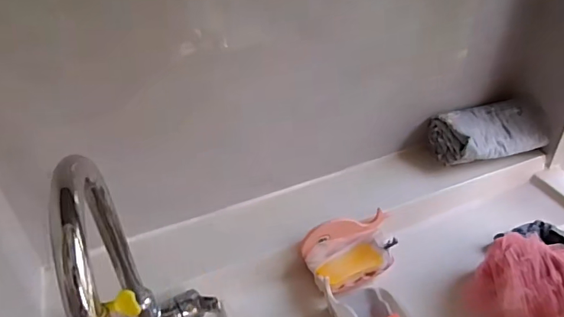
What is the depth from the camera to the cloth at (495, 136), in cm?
89.7
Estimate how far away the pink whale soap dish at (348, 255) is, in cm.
73.4
